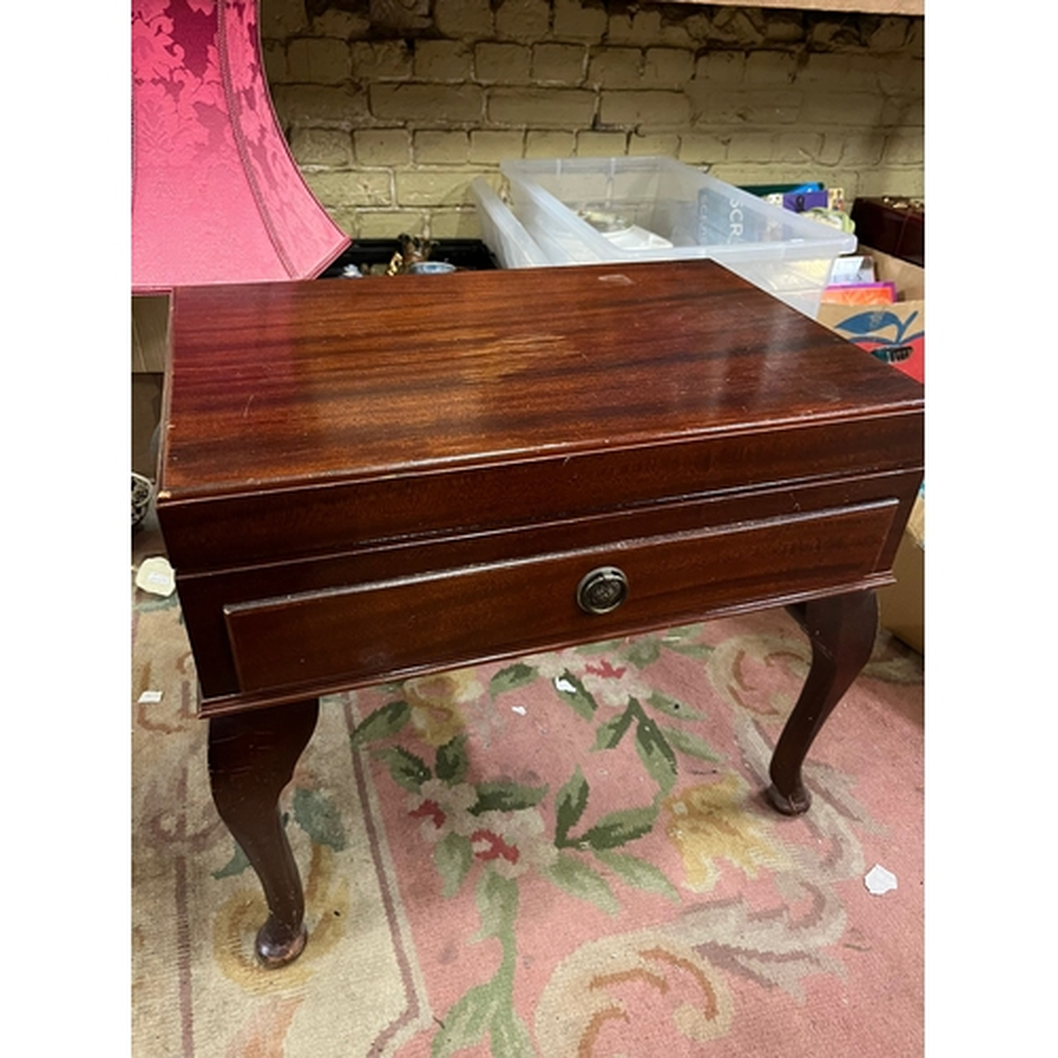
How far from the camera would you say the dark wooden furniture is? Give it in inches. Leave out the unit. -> 31
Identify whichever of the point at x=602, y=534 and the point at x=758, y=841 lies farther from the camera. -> point at x=758, y=841
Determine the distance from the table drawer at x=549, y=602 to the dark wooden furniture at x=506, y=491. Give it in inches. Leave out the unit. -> 4
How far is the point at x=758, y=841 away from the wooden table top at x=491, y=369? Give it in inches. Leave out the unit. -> 20
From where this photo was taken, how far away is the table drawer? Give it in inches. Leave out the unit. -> 33
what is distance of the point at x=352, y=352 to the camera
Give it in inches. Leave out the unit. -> 34
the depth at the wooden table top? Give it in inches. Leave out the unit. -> 34
